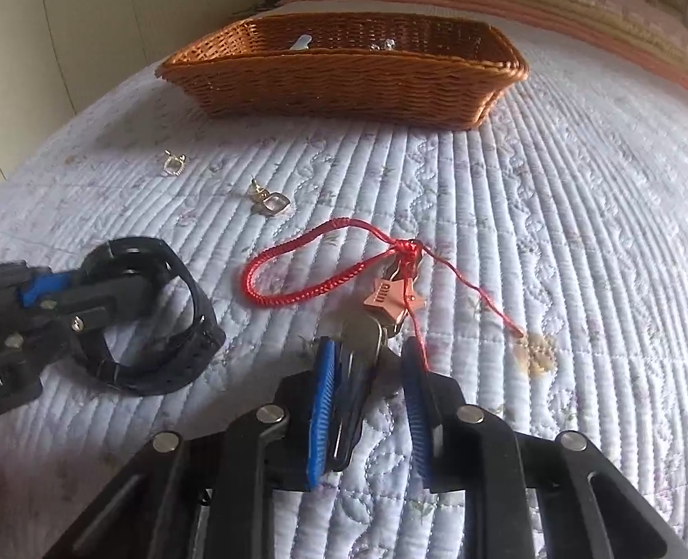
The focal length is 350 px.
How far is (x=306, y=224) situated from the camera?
17.6cm

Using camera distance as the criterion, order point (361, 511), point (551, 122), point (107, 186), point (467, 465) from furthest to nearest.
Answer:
point (551, 122) > point (107, 186) > point (361, 511) > point (467, 465)

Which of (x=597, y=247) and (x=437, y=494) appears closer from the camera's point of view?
(x=437, y=494)

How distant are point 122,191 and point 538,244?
0.905 ft

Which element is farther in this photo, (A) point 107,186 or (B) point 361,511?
(A) point 107,186

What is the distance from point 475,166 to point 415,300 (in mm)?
125

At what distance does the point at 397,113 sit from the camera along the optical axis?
0.228 m

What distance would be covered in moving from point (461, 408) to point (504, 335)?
0.063 m

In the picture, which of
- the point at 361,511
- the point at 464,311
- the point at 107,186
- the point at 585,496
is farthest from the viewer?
the point at 107,186

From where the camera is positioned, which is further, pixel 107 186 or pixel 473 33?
pixel 473 33

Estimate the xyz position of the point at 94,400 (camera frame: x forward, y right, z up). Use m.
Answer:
(0.119, -0.113, -0.055)

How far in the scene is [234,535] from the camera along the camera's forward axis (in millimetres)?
45

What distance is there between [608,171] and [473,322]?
0.200m

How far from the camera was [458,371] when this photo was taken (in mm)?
123

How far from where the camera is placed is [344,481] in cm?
10.2

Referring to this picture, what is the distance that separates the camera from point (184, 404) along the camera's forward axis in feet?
0.393

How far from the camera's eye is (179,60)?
233 mm

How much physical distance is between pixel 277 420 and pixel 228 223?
129 mm

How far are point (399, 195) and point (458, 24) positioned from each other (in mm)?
247

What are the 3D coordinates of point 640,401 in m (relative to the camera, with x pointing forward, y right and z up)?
(0.102, 0.128, -0.056)

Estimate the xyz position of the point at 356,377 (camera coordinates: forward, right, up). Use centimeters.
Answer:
(11.0, 0.4, -3.2)

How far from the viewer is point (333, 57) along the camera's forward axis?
179 millimetres

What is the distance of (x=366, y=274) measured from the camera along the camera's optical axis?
0.504 feet
